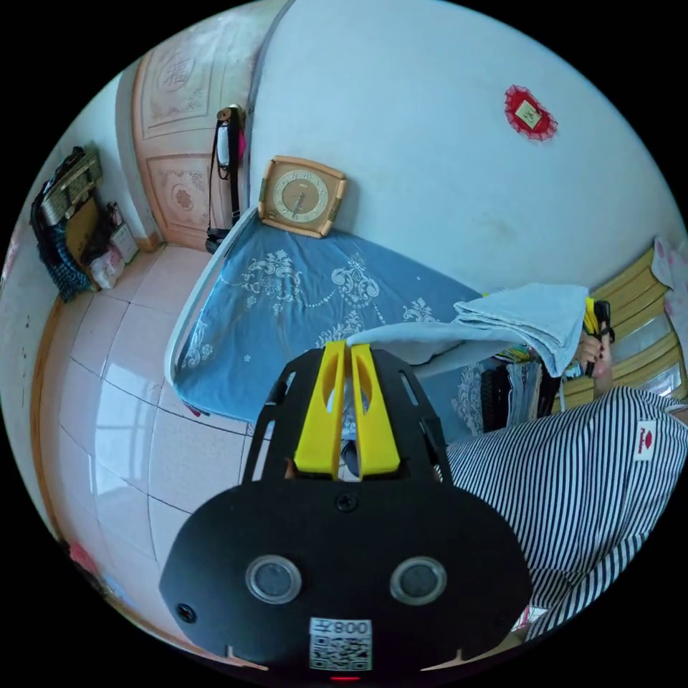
Operator: Say how much deeper pixel [186, 296] sits than pixel [274, 249].
Options: 0.342 m | 0.161 m
Robot: 0.342 m
Operator: Tell me the distance from the viewpoint to pixel [219, 468].
Options: 0.594 m | 1.848 m | 3.258 m | 1.048 m
Robot: 1.048 m
Operator: If you measured straight from pixel [460, 294] to pixel [274, 249] with a ruler, what would you get?
Options: 1.285 m | 1.884 m | 4.047 m | 2.761 m
Robot: 1.285 m
